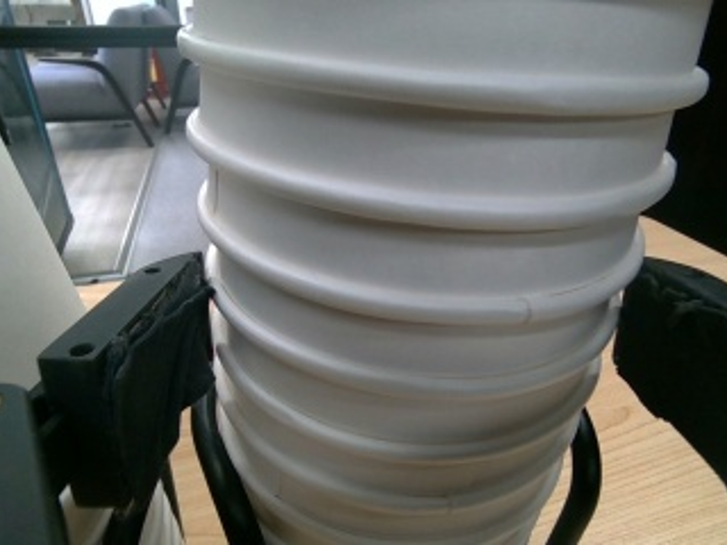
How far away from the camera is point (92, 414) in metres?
0.063

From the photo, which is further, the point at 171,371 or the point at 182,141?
the point at 182,141

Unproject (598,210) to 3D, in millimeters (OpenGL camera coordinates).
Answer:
(27, 7, -56)

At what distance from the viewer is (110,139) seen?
10.435 feet

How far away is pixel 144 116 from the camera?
349.4cm

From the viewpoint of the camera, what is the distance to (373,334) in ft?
0.204

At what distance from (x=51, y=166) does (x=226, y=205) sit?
6.672 ft

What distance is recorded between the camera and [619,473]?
261mm

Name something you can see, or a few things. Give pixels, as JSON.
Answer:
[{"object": "black ring", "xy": [580, 478]}]

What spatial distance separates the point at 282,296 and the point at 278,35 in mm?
31

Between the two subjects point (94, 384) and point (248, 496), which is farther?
point (248, 496)

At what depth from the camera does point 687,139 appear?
1274 millimetres

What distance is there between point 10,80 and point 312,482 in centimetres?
184.6

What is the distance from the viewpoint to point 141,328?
71 millimetres

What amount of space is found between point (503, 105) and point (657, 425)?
0.311 meters

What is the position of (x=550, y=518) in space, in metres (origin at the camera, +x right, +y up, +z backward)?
(0.091, -0.120, -0.238)

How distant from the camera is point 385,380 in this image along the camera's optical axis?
0.208ft

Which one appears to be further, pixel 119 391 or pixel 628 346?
pixel 628 346
